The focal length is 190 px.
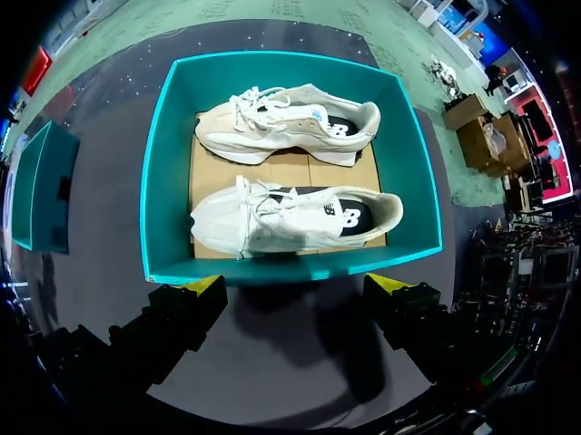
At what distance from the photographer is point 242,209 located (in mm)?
227

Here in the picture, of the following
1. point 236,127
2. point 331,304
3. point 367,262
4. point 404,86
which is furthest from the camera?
point 404,86

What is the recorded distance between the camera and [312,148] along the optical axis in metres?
0.288

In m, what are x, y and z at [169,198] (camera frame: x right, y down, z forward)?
(-0.165, -0.014, 0.215)

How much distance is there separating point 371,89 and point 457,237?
1.828 m

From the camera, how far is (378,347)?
1.033 ft

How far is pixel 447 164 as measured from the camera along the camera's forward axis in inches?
56.40

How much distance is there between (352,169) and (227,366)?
0.456 meters

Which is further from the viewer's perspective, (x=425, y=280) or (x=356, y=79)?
(x=425, y=280)

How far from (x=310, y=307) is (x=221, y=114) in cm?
34.5

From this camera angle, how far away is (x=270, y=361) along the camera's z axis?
0.908 feet

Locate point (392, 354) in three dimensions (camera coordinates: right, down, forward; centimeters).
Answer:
(23.5, 35.2, 31.8)

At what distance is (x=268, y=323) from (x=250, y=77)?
412mm

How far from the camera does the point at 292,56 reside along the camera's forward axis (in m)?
0.217

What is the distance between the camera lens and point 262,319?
289 millimetres

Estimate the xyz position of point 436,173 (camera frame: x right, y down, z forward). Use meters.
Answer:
(0.381, -0.095, 0.412)

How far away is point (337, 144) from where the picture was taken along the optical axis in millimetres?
259

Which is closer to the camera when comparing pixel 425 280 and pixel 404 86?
pixel 425 280

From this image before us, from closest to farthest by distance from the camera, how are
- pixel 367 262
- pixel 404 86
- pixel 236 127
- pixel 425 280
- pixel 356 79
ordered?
pixel 367 262, pixel 236 127, pixel 356 79, pixel 425 280, pixel 404 86

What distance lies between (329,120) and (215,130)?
7.34 inches

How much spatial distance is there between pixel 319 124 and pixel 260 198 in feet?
0.383

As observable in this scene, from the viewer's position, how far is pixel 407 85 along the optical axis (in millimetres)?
1500

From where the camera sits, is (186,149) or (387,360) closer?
(186,149)
